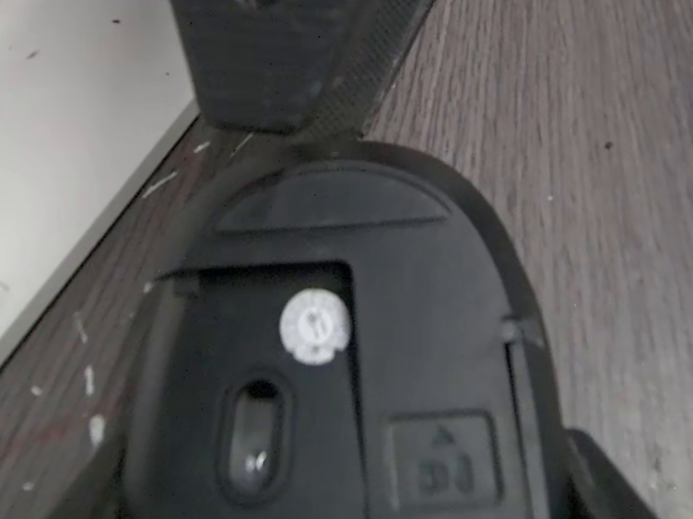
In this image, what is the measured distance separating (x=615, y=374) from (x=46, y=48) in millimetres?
156

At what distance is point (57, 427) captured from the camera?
11.5 cm

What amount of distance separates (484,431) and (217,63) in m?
0.057

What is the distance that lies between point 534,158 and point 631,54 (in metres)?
0.050

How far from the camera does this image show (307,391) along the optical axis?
0.287 ft

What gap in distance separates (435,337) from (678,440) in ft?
0.177

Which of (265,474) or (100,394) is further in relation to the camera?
(100,394)

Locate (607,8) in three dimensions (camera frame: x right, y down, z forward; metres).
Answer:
(0.078, -0.070, 0.176)

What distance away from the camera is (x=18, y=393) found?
0.118 metres

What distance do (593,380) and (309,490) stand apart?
0.062 metres

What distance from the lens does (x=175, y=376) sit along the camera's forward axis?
89mm

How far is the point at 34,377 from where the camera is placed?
119 mm

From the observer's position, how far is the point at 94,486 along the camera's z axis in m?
0.088

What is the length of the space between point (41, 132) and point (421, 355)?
10.9 centimetres

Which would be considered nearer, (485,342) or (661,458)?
(485,342)

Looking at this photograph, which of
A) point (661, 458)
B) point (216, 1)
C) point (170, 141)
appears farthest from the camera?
point (170, 141)

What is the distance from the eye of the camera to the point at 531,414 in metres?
0.087

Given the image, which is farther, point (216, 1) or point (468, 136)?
point (468, 136)

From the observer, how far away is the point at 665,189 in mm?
142

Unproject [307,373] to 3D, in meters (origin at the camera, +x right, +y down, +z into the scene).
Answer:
(-0.005, 0.013, 0.088)

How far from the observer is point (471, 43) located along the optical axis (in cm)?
16.8

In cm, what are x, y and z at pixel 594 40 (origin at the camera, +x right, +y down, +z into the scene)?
(7.0, -5.8, 16.9)

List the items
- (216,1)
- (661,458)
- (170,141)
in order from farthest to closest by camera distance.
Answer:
(170,141)
(661,458)
(216,1)
